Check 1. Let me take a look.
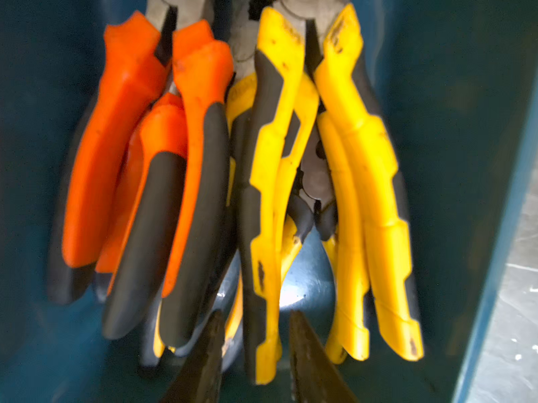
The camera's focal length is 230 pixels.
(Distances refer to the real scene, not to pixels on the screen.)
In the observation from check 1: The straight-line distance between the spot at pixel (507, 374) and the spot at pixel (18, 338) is 29cm.
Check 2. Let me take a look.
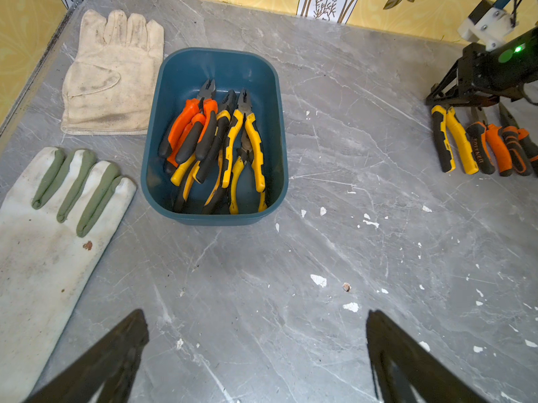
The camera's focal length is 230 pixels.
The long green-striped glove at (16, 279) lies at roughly 22cm from the camera.
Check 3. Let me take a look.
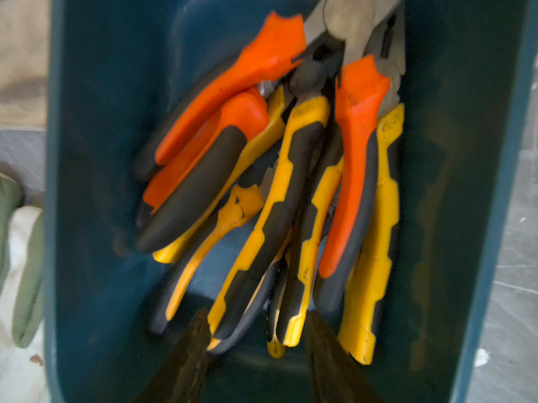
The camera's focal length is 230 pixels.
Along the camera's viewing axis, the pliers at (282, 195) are 10cm out.
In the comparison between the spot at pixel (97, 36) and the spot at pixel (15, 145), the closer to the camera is the spot at pixel (97, 36).
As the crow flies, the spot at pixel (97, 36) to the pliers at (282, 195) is 10cm.
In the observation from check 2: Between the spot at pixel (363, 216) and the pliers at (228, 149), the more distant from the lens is the spot at pixel (363, 216).
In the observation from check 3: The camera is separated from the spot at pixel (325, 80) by 10cm.
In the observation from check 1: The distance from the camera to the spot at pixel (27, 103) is 7cm.
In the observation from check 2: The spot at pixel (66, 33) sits 36cm from the camera.
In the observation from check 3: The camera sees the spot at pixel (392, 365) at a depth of 11cm.
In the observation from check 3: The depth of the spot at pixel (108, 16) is 9cm.
